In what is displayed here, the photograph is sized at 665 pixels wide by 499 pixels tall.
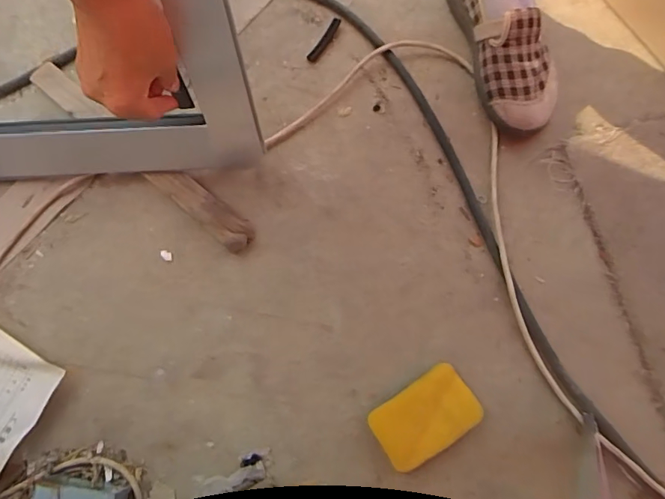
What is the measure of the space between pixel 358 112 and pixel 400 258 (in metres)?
0.20

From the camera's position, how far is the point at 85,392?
1.717 ft

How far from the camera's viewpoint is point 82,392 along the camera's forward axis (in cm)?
52.4

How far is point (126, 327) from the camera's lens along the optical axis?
0.54 meters

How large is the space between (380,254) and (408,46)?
11.03 inches

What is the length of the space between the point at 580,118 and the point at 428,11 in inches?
9.55

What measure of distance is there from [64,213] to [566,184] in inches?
23.97

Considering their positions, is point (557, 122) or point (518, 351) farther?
point (557, 122)

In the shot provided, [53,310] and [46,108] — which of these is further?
[46,108]

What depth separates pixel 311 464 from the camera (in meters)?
0.51

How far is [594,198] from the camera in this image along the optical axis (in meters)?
0.57

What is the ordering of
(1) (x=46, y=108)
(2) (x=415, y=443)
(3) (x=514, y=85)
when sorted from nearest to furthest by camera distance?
(2) (x=415, y=443), (3) (x=514, y=85), (1) (x=46, y=108)

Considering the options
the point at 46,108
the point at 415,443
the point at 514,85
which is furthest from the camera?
the point at 46,108

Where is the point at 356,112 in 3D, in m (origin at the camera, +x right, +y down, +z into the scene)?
(0.031, -0.175, 0.609)

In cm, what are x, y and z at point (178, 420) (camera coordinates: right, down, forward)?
(-16.9, 18.8, 52.4)

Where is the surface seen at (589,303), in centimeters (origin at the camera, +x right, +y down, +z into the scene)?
(29.7, 6.3, 55.1)

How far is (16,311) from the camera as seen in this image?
0.55 metres

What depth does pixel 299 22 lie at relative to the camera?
64.4cm

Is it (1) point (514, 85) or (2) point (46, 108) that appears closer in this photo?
(1) point (514, 85)

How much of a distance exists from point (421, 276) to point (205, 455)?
314mm

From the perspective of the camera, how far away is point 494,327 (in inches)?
21.30

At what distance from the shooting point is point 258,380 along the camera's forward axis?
53.2 centimetres

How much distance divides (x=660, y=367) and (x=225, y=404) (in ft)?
1.57
